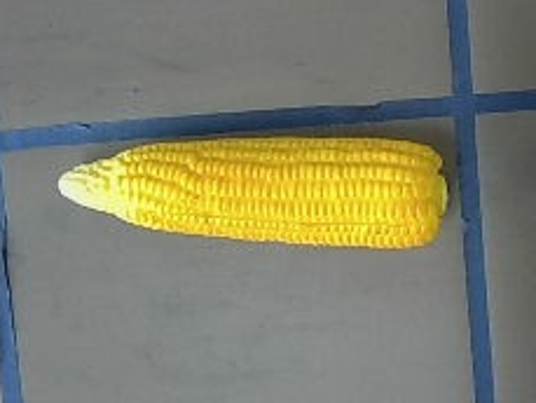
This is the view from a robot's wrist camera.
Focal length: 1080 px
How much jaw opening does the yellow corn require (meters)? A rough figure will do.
0.05 meters.
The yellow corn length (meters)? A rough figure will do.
0.19 meters.
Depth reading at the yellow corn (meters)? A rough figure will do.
0.49 meters.
